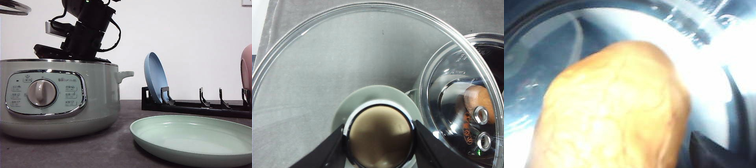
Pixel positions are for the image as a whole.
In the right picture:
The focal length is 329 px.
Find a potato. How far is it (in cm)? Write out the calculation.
Location: (603, 146)
Opposite edges: (534, 132), (675, 162)
Size in pixels = √((675 − 534)² + (162 − 132)²) = 144 px
True size ≈ 4.2 cm
Depth = focal length × true size / size in pixels = 329 × 4.2 / 144 = 9.6 cm
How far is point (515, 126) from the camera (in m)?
0.164
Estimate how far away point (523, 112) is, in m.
0.165
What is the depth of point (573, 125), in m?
0.091
